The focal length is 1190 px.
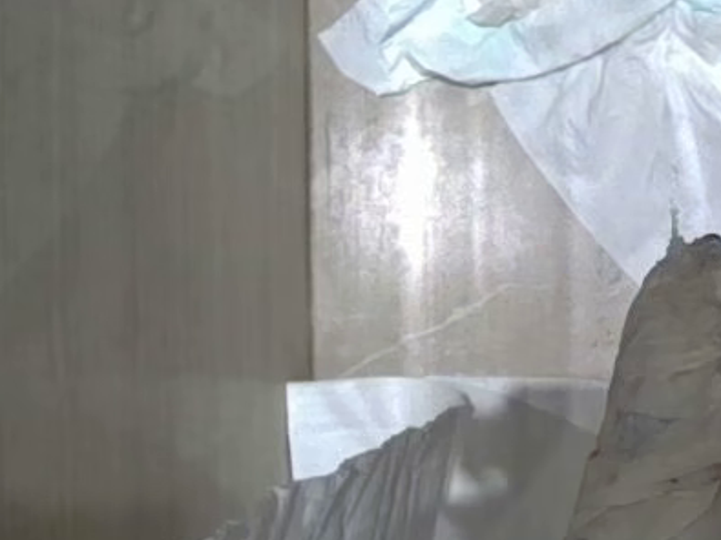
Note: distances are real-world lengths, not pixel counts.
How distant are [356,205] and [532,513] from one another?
168 millimetres

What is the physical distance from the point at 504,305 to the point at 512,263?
0.02m

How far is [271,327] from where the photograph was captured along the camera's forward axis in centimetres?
53.6

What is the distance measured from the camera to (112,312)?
399 millimetres

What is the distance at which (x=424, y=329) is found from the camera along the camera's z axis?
22.51 inches

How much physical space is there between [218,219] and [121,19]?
10.1cm

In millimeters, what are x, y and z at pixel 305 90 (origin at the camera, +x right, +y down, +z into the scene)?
(-22, -83, 579)

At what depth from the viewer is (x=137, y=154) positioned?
1.365ft

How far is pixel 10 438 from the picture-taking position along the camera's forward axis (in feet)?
1.13

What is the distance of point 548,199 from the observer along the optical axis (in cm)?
55.9

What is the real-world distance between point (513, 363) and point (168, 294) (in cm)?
18.4

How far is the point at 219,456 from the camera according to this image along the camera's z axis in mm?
481

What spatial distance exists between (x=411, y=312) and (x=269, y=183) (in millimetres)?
92

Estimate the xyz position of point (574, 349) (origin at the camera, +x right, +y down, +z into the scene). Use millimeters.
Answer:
(101, 37, 552)

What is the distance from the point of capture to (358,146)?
585 mm

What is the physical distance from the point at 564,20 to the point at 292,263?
0.17 m

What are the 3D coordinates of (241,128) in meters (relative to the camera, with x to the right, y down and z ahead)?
(-0.044, -0.057, 0.505)

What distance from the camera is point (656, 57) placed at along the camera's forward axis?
54.7 centimetres
